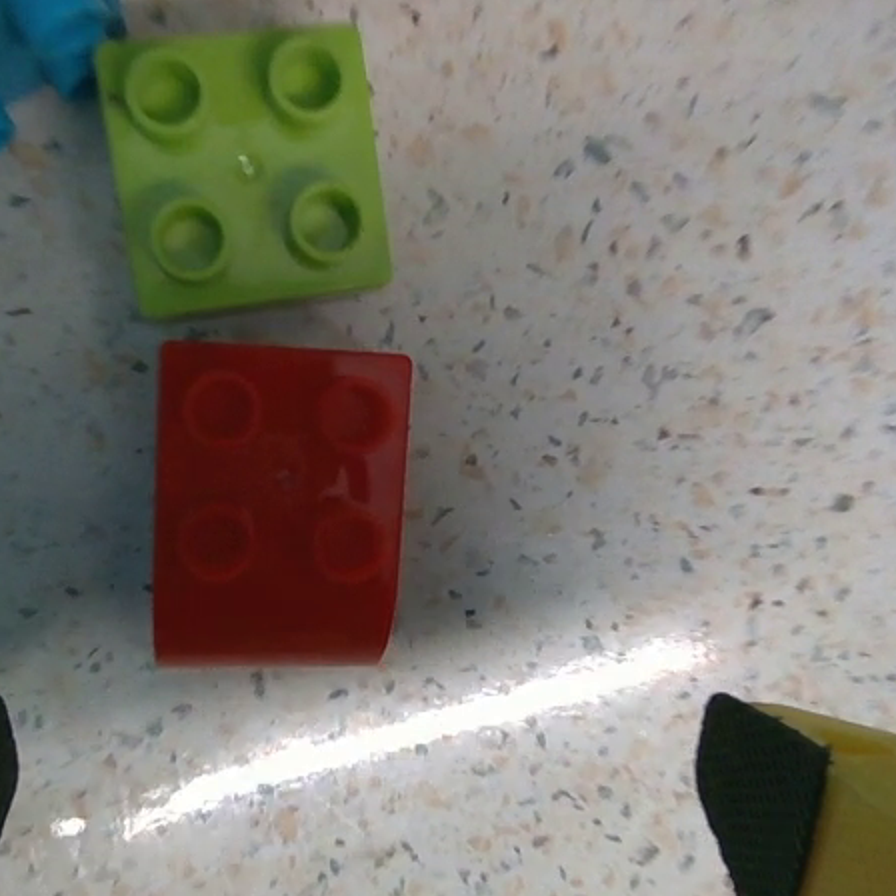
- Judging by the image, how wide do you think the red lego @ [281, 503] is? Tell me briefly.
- Approximately 3 cm.
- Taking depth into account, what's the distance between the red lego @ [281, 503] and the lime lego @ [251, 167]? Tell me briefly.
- Looks like 4 cm.
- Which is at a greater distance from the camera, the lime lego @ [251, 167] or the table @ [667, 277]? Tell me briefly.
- The table is the farther one.
